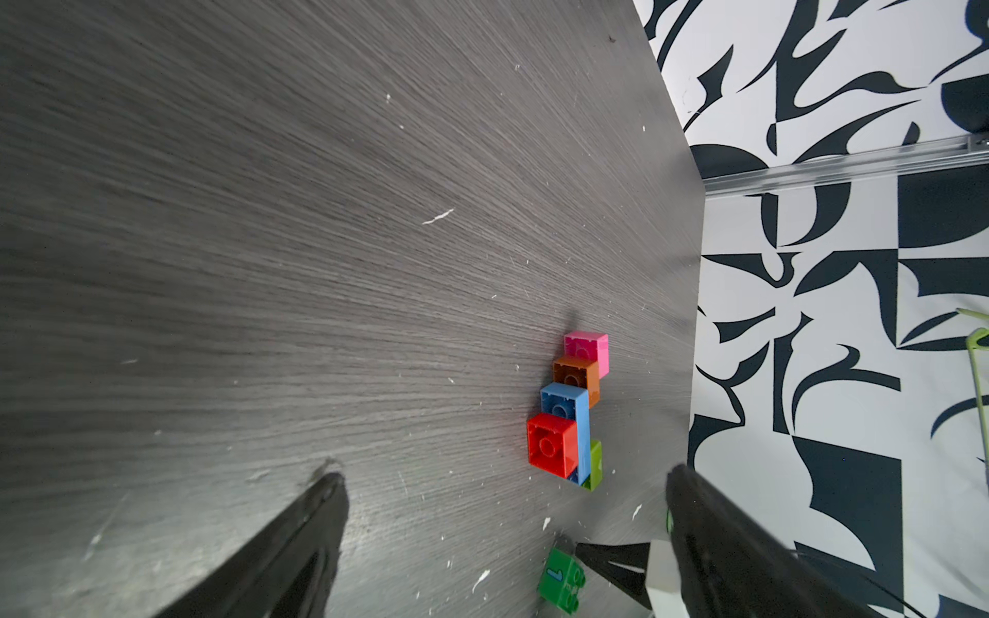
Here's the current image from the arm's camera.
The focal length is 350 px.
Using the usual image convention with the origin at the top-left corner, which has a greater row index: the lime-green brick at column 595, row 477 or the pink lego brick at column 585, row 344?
the lime-green brick
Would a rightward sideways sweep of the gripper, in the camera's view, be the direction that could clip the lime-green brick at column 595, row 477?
yes
